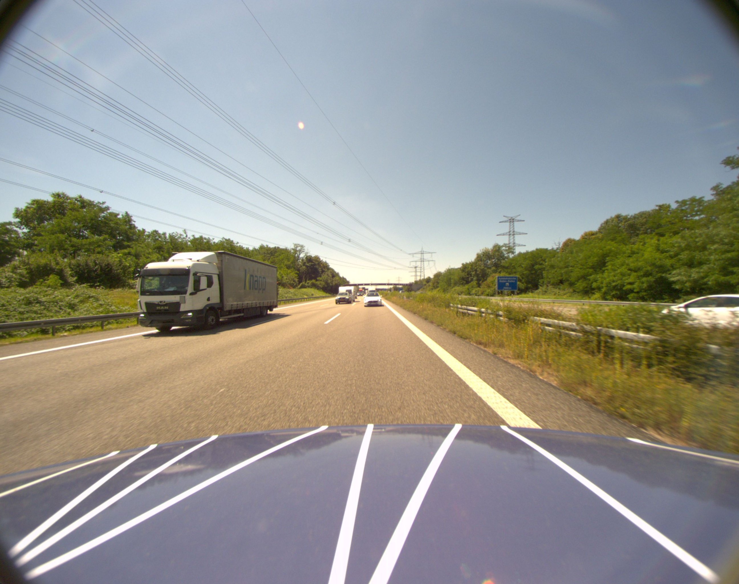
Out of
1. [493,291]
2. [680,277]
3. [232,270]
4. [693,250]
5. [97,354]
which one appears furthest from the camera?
[493,291]

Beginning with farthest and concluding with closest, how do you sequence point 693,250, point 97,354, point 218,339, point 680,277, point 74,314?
1. point 693,250
2. point 680,277
3. point 74,314
4. point 218,339
5. point 97,354

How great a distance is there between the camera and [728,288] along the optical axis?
21499 mm

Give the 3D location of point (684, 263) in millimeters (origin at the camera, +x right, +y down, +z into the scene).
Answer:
(31608, -3138, 26111)

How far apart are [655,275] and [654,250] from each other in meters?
4.78

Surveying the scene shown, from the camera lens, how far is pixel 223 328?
516 inches

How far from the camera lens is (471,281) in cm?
7677

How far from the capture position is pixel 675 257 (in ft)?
93.3

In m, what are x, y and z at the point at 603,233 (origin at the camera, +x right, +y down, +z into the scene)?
(49.85, -13.17, 55.75)

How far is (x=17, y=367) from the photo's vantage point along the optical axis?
6635 mm

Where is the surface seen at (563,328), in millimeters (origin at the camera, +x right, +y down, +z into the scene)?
(4656, 814, 6266)

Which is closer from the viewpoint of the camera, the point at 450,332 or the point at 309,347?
the point at 309,347

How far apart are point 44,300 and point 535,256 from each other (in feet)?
229

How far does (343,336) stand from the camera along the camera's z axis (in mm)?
9765

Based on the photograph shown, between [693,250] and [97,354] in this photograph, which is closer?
[97,354]

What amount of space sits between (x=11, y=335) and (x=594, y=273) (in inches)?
2182

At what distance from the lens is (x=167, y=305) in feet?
34.8

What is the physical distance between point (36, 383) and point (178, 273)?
6.31 meters

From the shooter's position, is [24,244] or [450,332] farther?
[24,244]

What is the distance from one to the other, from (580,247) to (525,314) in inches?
2136

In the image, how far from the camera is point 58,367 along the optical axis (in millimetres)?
6401

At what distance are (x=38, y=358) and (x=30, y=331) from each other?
4.49 metres

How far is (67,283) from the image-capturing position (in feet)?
65.4
